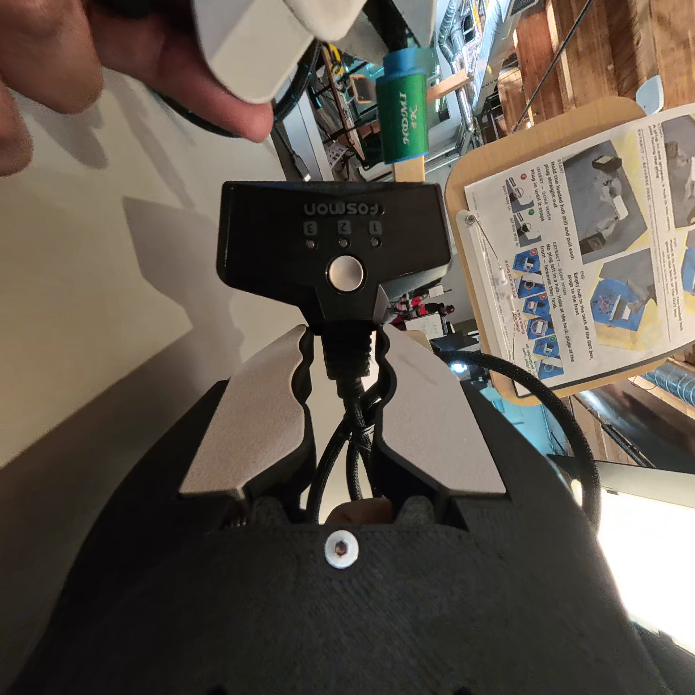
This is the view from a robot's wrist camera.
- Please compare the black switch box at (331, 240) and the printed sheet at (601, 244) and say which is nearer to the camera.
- It's the black switch box.
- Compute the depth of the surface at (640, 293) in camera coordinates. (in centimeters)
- The surface at (640, 293) sits about 36.4 centimeters away.
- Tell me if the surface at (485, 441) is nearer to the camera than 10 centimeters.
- yes
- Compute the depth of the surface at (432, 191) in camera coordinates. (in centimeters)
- Around 11.5 centimeters.
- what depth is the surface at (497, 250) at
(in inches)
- Depth: 14.4 inches.
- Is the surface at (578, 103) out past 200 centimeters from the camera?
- yes
